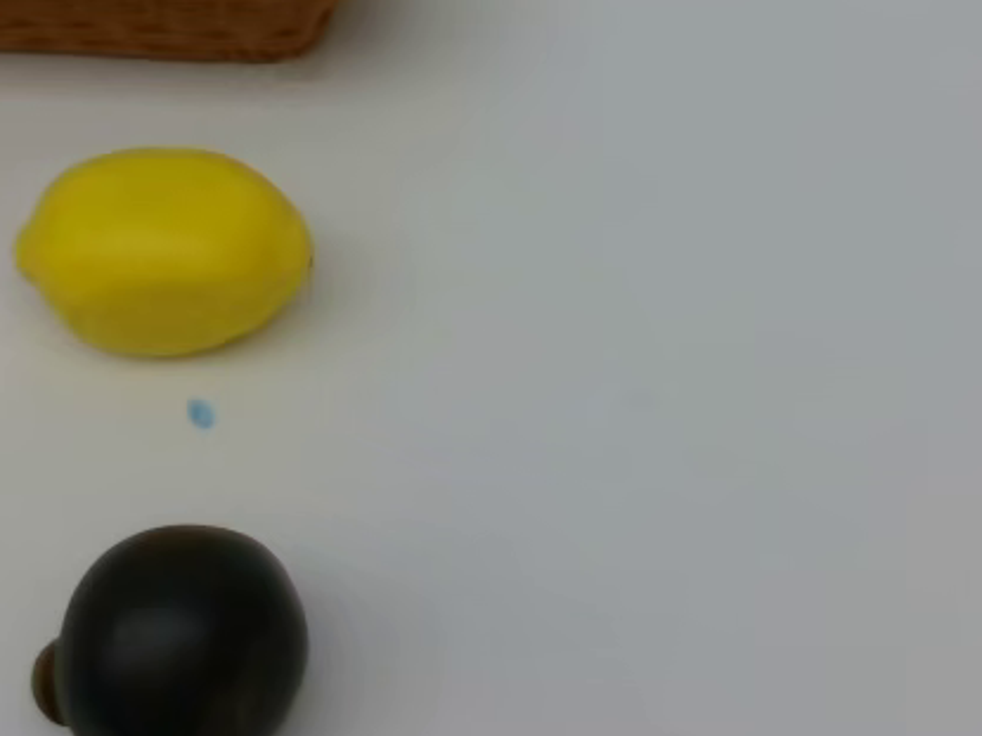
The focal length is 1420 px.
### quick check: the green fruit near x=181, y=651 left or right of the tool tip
left

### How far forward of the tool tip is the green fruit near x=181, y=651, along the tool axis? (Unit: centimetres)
17.4

